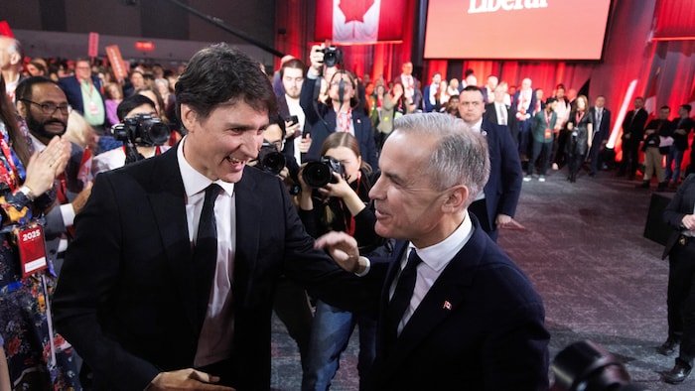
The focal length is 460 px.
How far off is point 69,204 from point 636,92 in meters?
11.5

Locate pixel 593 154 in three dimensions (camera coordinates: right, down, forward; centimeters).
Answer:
(500, -84, 942)

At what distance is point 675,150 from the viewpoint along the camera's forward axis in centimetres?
850

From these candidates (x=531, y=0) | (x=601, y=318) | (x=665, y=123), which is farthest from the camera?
(x=531, y=0)

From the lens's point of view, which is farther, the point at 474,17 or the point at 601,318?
the point at 474,17

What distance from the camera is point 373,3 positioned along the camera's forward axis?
1345 cm

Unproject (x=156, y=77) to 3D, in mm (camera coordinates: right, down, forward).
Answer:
(-3889, -2394, 9414)

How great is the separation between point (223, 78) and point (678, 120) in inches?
392

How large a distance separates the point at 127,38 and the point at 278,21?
5.93 meters

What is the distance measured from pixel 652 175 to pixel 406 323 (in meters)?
9.63

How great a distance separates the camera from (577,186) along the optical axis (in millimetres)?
8523

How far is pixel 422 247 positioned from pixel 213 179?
61 centimetres

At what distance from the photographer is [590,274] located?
441 cm

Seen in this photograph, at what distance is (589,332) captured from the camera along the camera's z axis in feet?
10.9

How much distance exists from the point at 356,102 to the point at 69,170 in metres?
2.50

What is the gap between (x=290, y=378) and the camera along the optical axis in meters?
2.72

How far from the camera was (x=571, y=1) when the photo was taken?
9.93 metres

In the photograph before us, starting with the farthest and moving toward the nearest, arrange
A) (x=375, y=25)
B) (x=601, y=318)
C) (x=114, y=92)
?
(x=375, y=25) > (x=114, y=92) > (x=601, y=318)

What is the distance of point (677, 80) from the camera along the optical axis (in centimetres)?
946

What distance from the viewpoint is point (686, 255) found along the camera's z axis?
9.76 ft

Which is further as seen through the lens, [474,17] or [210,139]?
[474,17]

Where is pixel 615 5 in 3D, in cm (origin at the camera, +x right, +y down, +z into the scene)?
(601, -427, 1040)

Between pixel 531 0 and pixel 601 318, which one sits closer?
pixel 601 318
